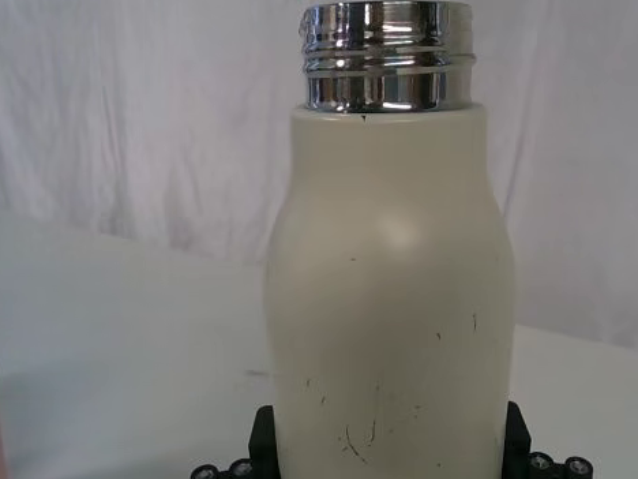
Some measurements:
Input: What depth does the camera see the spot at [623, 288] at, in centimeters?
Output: about 44.6 centimeters
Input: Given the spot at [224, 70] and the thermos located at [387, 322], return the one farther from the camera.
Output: the spot at [224, 70]
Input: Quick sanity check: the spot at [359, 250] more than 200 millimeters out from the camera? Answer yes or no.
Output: no
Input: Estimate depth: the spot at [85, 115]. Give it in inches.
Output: about 30.1 inches
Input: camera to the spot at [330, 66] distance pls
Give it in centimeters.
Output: about 11.6 centimeters
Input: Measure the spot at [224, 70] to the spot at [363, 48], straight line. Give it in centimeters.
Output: about 54.0 centimeters
